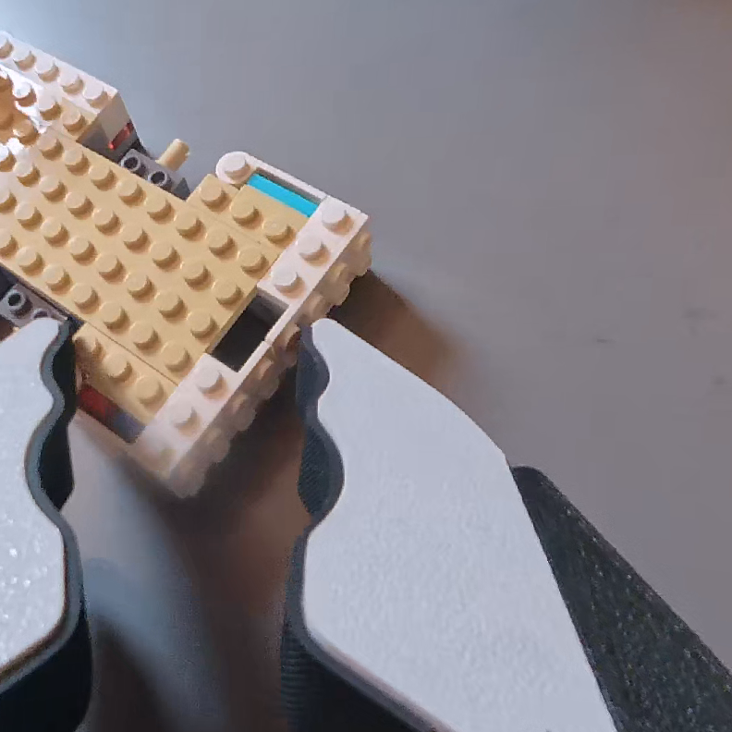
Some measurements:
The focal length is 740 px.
Prompt: Between the point at column 402, row 518 and the point at column 179, row 35, which is nearer the lens?
1. the point at column 179, row 35
2. the point at column 402, row 518
Response: 2

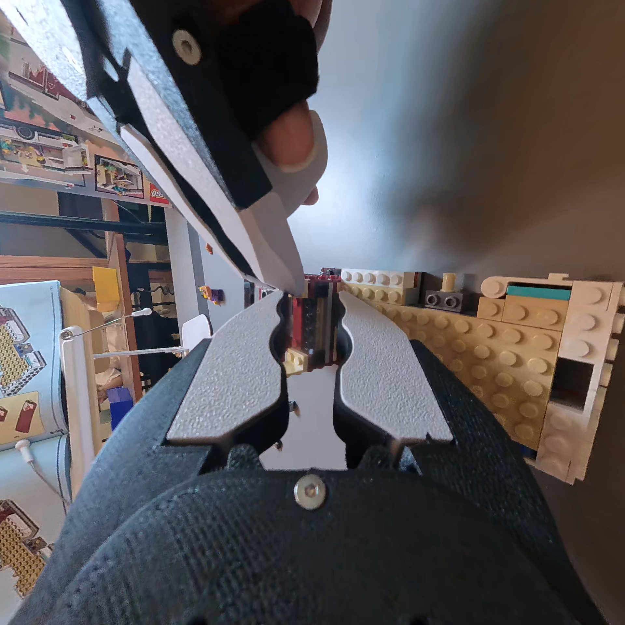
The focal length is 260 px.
Prompt: Between the point at column 19, row 339 and the point at column 569, row 333, which is nearer the lens?
1. the point at column 19, row 339
2. the point at column 569, row 333
Response: 2

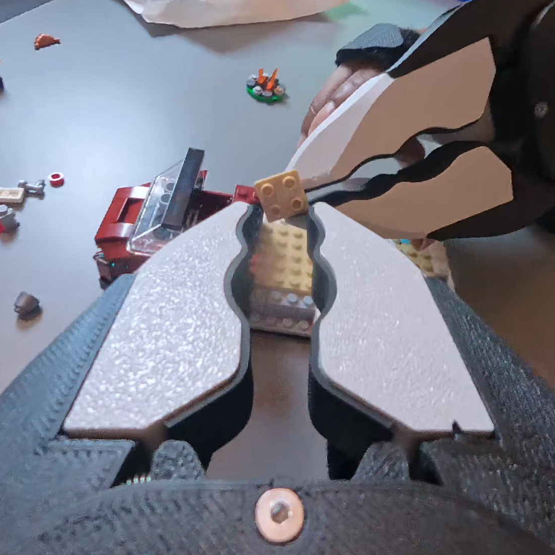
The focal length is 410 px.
Prompt: Between the point at column 403, row 10 and the point at column 44, row 437, which is nearer the lens?
1. the point at column 403, row 10
2. the point at column 44, row 437
Response: 2

